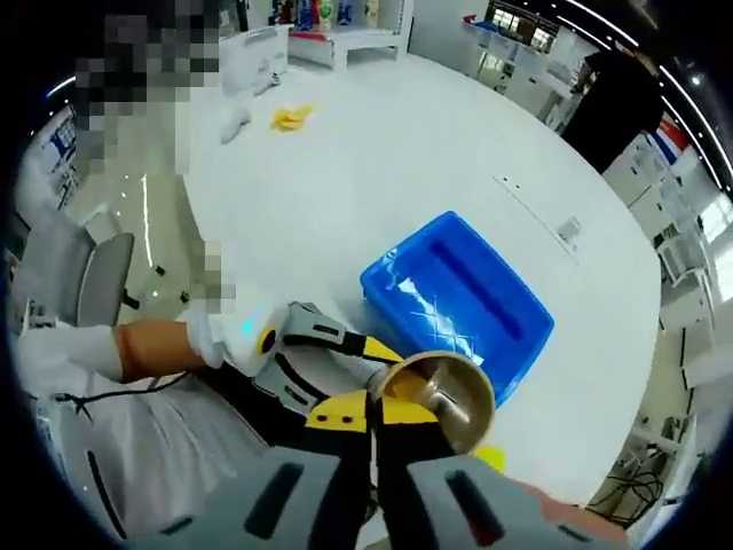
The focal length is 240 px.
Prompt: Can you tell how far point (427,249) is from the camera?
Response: Estimated at 37.1 centimeters.

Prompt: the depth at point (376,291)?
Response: Somewhere near 26.8 centimeters.

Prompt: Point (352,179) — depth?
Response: 43.1 centimeters from the camera.

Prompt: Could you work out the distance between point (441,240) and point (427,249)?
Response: About 2.6 centimeters.

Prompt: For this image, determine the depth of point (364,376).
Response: That's 30.1 centimeters.

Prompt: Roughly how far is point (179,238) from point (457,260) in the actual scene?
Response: Looks like 174.6 centimeters.

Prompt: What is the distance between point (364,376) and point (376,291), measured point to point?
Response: Estimated: 12.1 centimeters.

